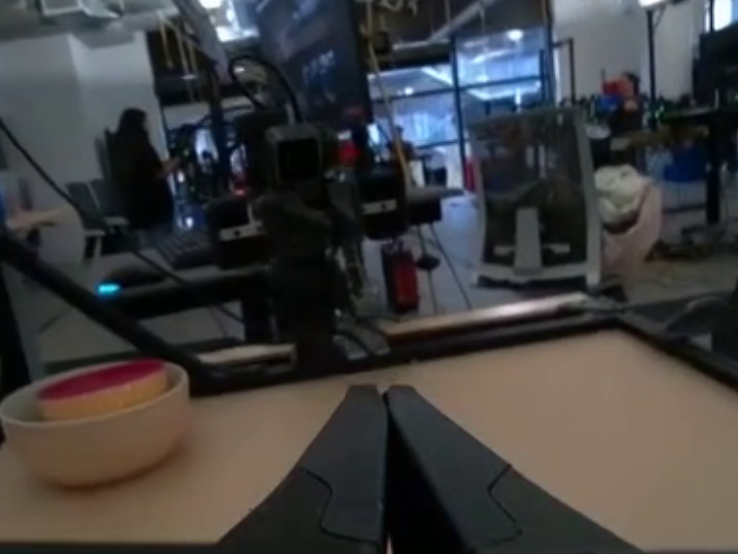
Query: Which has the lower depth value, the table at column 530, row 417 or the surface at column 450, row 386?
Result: table at column 530, row 417
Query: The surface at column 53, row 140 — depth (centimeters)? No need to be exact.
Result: 458
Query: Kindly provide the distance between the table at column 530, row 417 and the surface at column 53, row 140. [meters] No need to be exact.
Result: 4.85
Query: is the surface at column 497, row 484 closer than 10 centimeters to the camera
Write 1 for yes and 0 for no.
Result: 1
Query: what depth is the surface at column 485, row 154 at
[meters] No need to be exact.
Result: 2.85
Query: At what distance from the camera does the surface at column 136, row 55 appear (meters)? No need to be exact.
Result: 4.74
